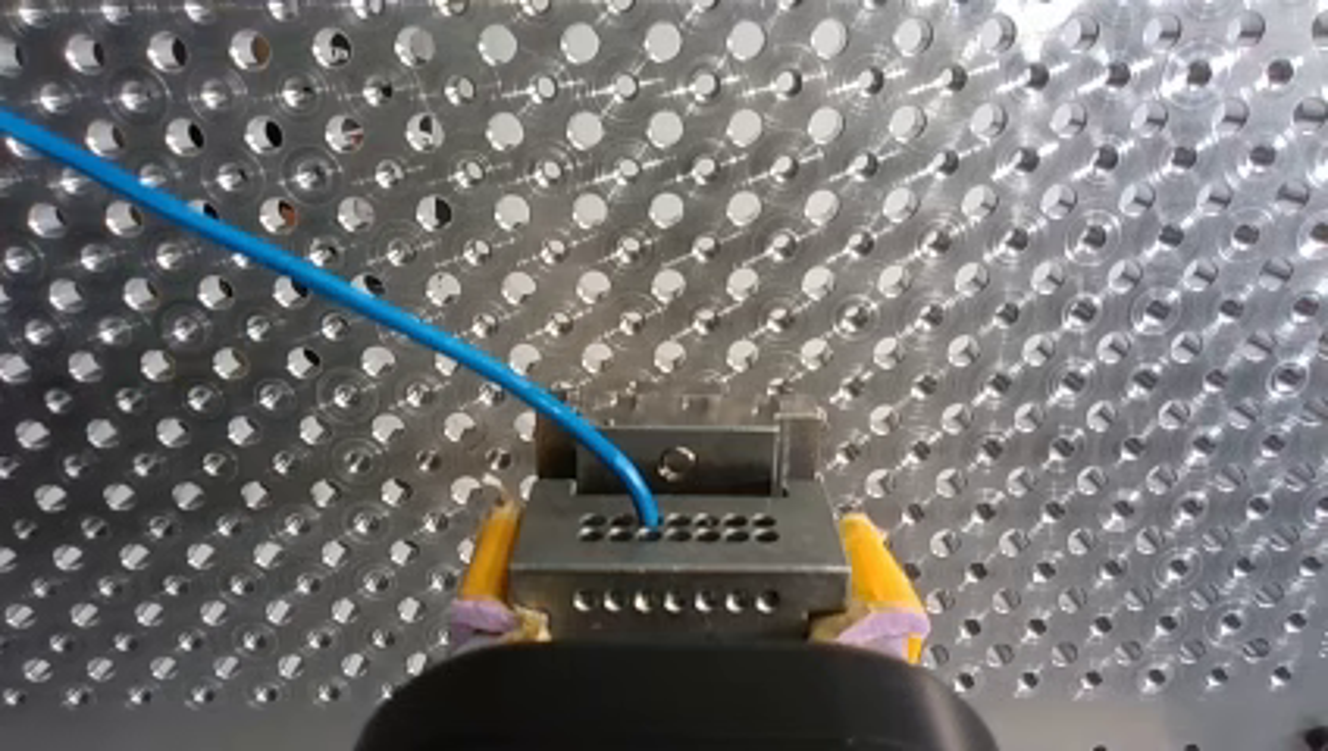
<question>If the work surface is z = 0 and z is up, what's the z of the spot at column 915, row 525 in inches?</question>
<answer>0.0 inches.</answer>
